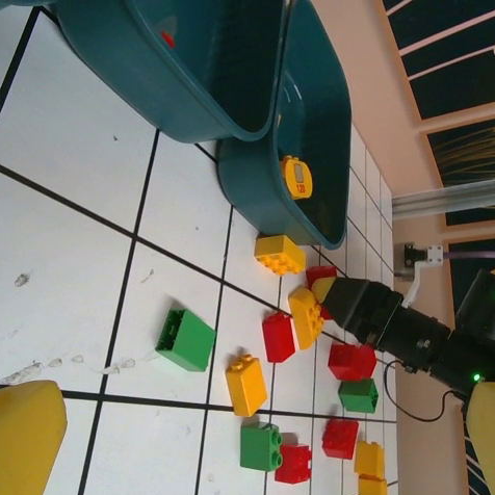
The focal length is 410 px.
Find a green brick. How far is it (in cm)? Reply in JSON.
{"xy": [186, 340], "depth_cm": 28.0}
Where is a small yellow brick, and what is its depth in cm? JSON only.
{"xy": [277, 252], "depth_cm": 38.6}
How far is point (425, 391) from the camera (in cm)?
80.7
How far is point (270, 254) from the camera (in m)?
0.389
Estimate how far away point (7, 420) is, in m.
0.075
